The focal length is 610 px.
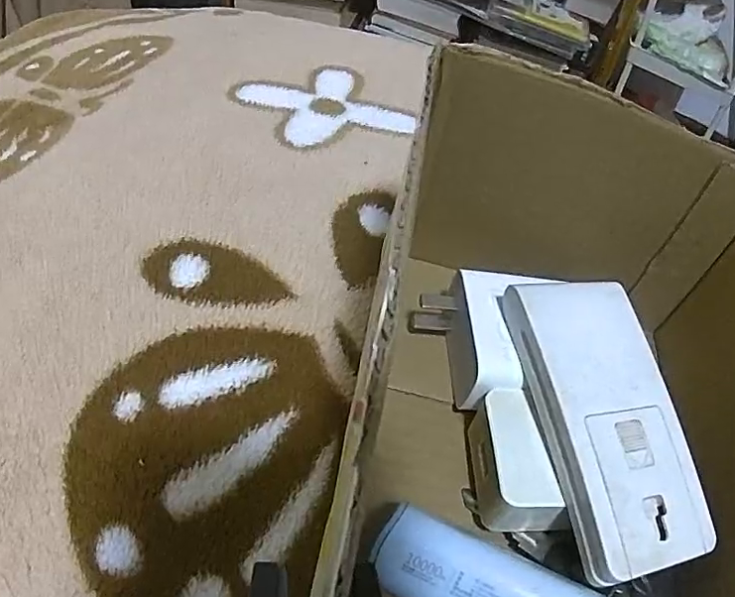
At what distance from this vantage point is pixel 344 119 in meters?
0.33

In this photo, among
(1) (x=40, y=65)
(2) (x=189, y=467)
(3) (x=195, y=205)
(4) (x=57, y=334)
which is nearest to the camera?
(2) (x=189, y=467)

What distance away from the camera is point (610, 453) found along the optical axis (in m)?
0.17

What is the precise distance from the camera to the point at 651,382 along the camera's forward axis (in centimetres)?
19.0

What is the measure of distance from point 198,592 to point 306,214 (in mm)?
168

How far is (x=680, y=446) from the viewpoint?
17.8 cm

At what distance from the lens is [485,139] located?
0.701 feet

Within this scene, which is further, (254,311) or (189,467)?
(254,311)

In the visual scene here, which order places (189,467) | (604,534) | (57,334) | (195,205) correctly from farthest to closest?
1. (195,205)
2. (57,334)
3. (189,467)
4. (604,534)

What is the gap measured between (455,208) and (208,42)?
9.99 inches

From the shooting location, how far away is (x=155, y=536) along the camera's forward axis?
0.569 feet

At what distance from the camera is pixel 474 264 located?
0.856ft

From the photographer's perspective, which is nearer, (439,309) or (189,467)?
(189,467)

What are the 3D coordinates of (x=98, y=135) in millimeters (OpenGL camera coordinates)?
(-143, 96, -308)

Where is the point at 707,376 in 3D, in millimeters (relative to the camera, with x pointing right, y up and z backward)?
(137, -24, -218)

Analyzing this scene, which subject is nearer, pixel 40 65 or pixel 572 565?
pixel 572 565

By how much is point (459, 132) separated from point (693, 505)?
14.8 centimetres

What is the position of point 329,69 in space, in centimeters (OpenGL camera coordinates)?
(-2.1, 14.8, -37.5)

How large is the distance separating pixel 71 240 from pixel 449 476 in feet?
0.62

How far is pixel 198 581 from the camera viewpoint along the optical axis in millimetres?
167

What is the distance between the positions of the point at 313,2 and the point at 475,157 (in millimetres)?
867

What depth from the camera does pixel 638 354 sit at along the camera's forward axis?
0.643 feet

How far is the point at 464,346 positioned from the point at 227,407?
86 mm
